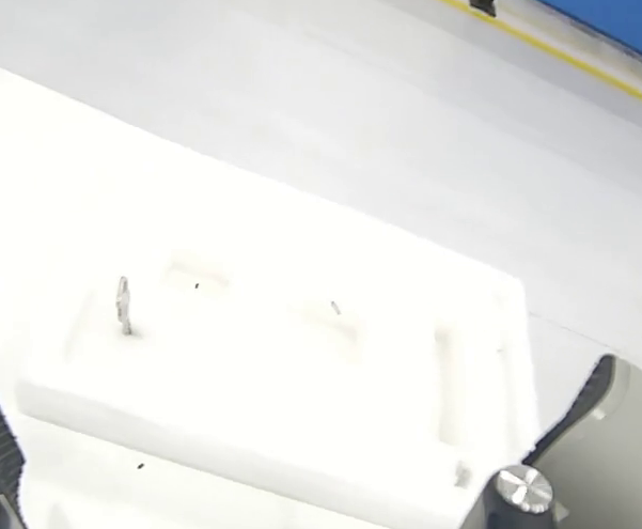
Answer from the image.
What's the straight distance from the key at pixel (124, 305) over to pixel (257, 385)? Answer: 8.3 cm.
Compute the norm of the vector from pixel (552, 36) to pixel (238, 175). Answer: 281.3 cm.
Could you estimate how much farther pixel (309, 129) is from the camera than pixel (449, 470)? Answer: 132.8 cm.
